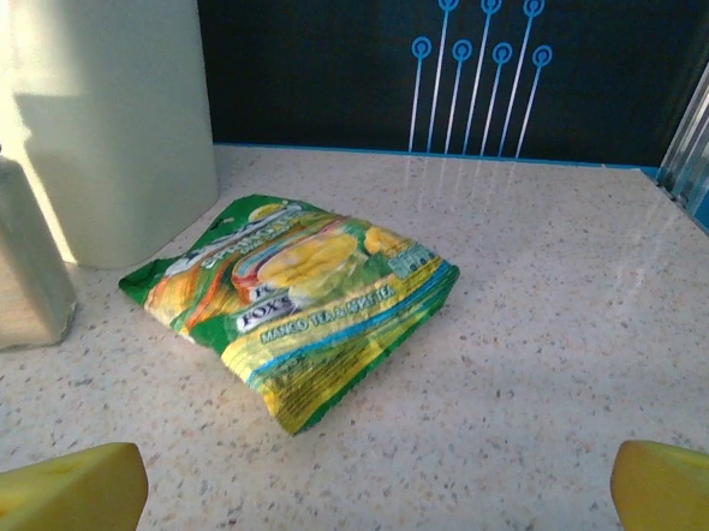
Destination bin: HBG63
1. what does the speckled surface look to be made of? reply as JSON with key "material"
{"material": "stone"}
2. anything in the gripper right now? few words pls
Nothing, it's empty
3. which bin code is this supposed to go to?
It should go to bin HBG63.
4. From the fingertips, how far forward (along the gripper axis) is the green snack bag seen at column 297, row 300 (millimeters)? Answer in JSON.
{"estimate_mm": 119}
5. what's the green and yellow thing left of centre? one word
Packet
